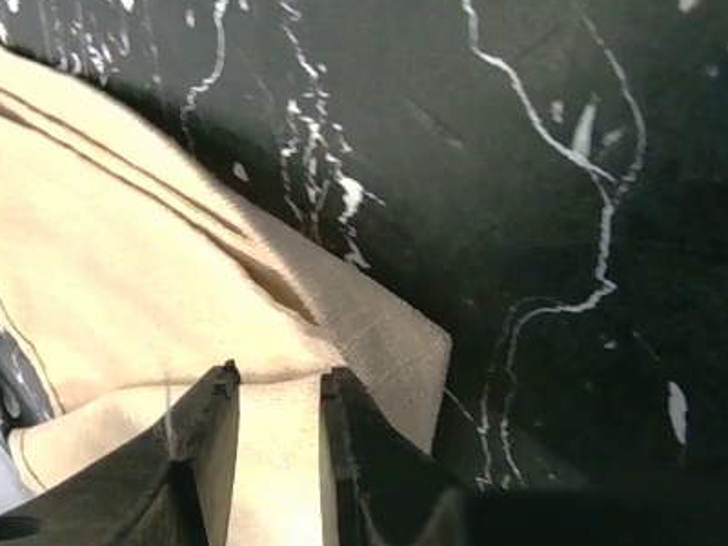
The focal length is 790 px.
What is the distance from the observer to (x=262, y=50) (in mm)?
148

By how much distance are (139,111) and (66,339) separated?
16.3 centimetres

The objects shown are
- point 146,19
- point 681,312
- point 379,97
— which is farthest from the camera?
point 146,19

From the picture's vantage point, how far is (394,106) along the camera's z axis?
12.9 cm

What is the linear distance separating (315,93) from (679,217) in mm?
68

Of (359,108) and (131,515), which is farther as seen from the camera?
(359,108)

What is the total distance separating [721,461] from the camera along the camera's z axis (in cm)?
11.3

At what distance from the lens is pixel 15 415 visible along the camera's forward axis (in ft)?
1.905

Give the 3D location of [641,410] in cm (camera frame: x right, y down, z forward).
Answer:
(4.1, 2.0, 11.9)

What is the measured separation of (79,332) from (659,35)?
0.269 metres

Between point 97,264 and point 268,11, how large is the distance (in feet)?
0.498

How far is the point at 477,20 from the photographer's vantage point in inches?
4.30

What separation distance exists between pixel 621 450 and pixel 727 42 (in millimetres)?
66

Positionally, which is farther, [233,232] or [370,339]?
[233,232]

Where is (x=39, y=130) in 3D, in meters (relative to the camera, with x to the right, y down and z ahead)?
(-0.103, -0.045, 0.244)

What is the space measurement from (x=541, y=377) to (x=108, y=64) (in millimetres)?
135

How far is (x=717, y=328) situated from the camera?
10.4 centimetres

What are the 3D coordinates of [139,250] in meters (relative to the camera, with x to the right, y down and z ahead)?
(-0.067, -0.007, 0.231)

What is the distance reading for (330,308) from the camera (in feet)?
0.476

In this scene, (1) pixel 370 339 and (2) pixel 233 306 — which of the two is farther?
(2) pixel 233 306

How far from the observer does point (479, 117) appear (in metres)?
0.117

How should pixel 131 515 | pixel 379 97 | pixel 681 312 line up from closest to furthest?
pixel 131 515, pixel 681 312, pixel 379 97

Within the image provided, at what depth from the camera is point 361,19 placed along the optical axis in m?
0.125
